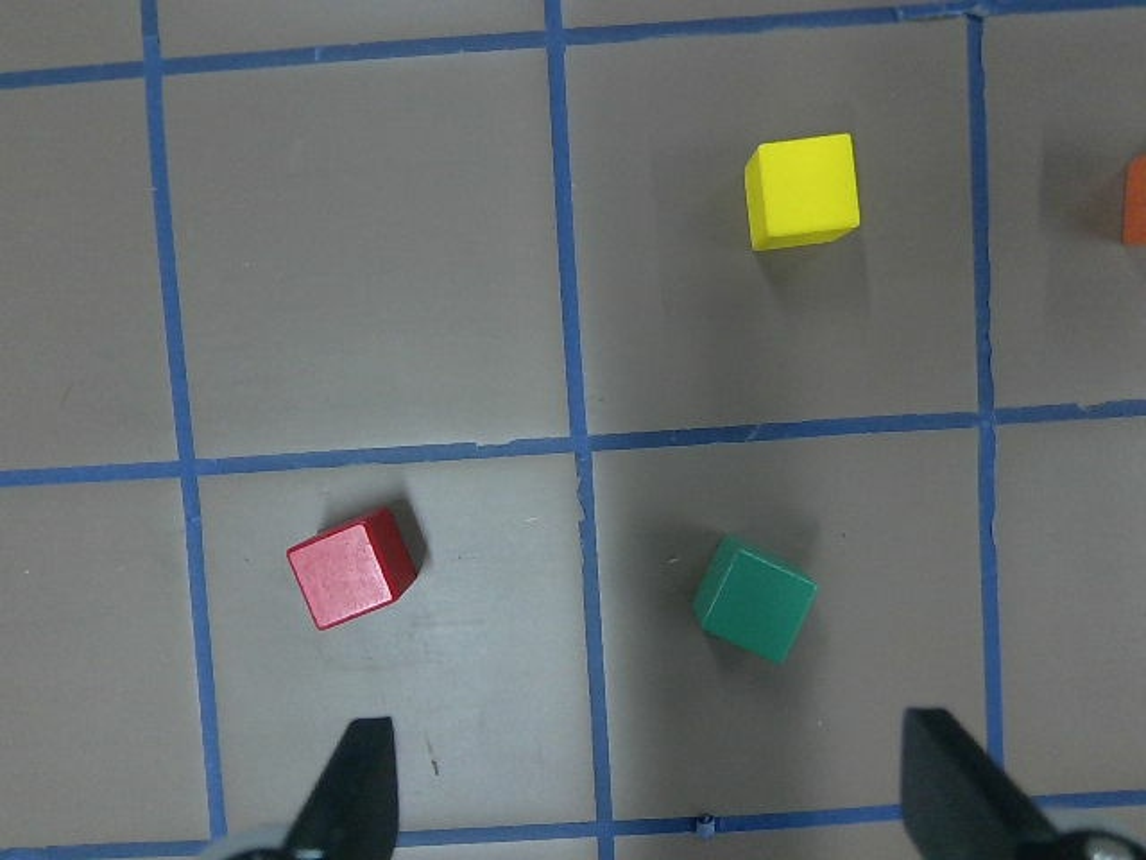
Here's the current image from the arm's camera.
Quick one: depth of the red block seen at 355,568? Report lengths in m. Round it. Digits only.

0.46

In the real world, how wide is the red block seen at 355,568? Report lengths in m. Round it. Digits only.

0.06

